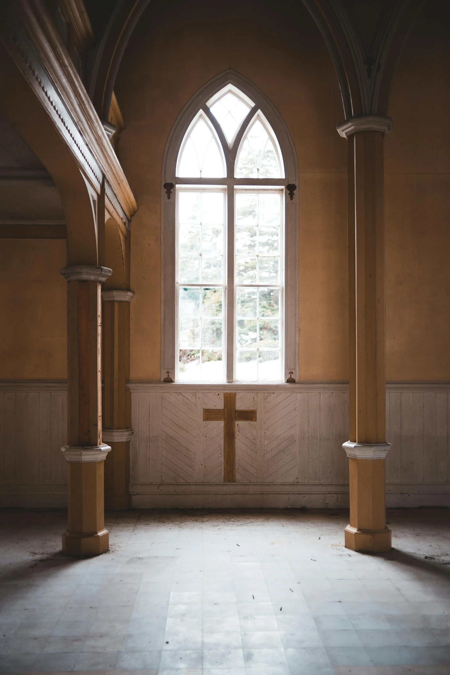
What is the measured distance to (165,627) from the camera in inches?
132

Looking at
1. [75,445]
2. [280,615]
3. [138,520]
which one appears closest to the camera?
[280,615]

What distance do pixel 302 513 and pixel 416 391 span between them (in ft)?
6.69

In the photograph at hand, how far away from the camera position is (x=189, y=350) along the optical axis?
21.9ft

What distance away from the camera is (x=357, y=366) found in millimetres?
4938

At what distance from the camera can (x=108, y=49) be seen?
4805 millimetres

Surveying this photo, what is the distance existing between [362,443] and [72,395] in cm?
267

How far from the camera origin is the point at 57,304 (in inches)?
257

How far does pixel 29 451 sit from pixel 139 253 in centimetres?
276

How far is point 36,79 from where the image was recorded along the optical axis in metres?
3.09

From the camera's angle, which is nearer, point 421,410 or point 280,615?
point 280,615

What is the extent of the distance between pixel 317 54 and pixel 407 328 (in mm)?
3560

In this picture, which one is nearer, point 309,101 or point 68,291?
point 68,291

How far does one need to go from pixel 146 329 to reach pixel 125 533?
2380 mm

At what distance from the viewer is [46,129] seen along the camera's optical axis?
3480 millimetres

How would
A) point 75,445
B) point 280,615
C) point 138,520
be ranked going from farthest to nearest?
point 138,520 > point 75,445 > point 280,615

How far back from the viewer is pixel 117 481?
6266mm

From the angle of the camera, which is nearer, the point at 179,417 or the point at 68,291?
the point at 68,291

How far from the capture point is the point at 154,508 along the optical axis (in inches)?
249

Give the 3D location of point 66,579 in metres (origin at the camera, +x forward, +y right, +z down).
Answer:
(4.14, -1.23, 1.89)

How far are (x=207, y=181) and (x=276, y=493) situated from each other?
3.93m

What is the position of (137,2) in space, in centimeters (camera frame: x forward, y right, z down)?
(484, -79, -305)

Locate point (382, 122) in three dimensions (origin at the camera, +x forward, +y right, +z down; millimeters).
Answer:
(4988, 1474, -2014)
